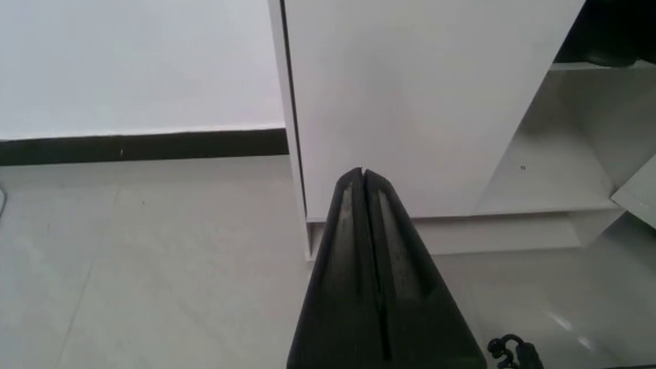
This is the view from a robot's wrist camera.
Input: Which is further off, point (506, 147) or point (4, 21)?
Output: point (4, 21)
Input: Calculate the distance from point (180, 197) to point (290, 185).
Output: about 18.6 centimetres
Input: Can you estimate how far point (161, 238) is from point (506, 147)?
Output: about 50.6 centimetres
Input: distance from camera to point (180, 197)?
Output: about 63.4 centimetres
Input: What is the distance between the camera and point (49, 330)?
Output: about 50.4 centimetres
